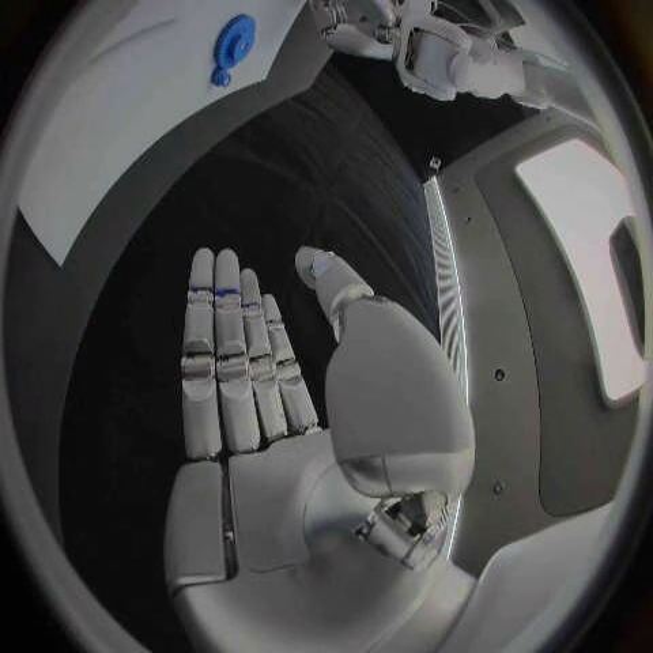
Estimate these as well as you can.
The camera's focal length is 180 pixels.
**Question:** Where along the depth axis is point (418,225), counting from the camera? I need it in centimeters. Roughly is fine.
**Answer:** About 156 cm

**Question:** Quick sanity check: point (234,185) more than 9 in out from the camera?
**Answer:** Yes

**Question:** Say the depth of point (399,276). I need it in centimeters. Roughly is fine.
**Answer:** About 108 cm

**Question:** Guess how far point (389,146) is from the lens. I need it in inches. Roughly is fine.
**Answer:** About 66 in

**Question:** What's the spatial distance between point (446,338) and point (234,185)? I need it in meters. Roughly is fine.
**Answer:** About 1.63 m

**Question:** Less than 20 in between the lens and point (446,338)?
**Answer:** No

